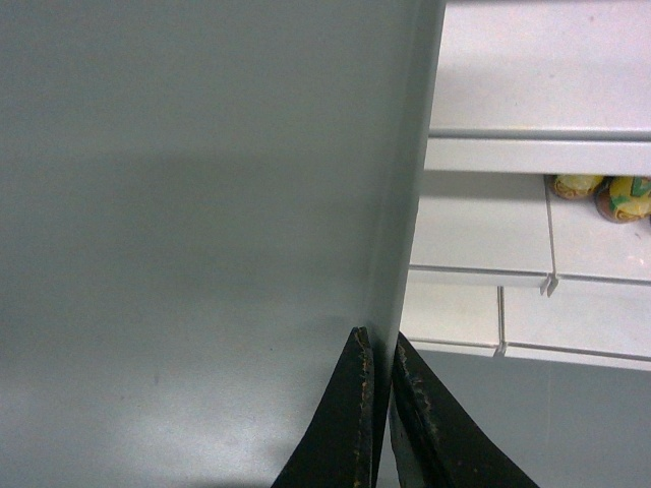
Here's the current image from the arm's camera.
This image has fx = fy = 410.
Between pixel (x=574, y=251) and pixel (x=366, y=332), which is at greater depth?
Pixel (x=574, y=251)
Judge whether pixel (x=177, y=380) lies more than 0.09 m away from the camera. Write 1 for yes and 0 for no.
1
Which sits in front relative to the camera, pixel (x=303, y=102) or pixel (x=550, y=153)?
Pixel (x=303, y=102)
